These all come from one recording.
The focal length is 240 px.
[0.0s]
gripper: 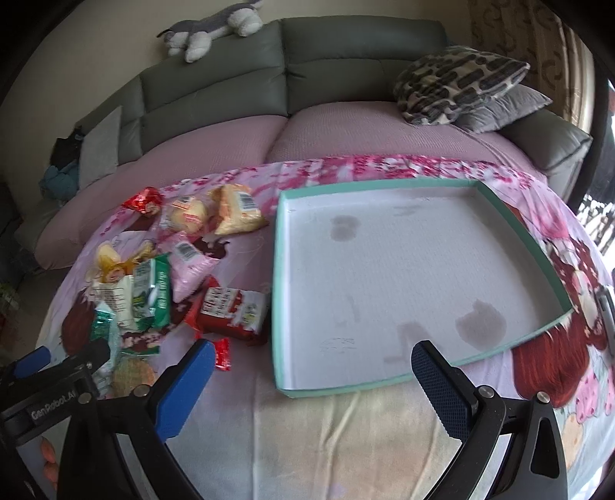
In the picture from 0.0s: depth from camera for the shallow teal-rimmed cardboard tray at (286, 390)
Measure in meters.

0.137 metres

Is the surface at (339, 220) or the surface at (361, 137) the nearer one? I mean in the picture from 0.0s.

The surface at (339, 220)

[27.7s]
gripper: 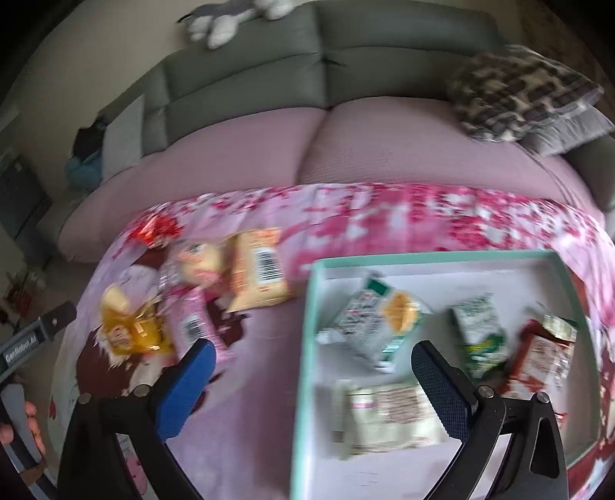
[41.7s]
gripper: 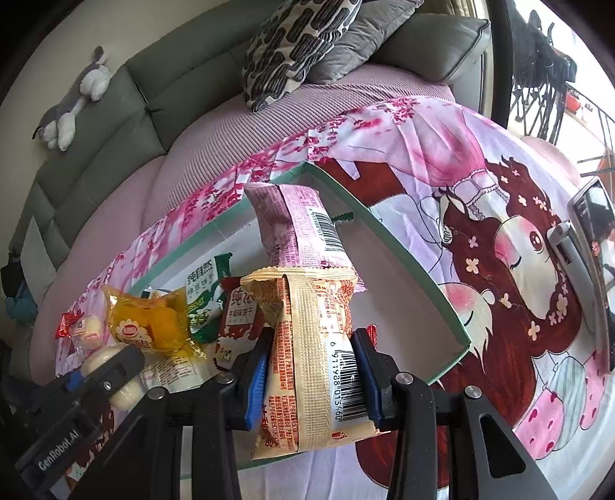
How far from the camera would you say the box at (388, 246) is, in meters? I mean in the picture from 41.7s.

0.168 metres

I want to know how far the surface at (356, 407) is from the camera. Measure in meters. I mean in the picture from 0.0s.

0.149 metres

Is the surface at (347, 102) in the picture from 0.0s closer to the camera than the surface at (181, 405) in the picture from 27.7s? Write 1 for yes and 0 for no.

0

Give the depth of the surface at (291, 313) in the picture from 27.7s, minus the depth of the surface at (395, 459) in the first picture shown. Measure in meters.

0.106 metres

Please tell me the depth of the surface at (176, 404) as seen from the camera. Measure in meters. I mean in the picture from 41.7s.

0.064 metres

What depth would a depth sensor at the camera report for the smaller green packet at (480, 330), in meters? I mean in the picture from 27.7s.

0.147 metres

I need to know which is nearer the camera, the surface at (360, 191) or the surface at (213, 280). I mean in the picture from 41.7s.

The surface at (213, 280)

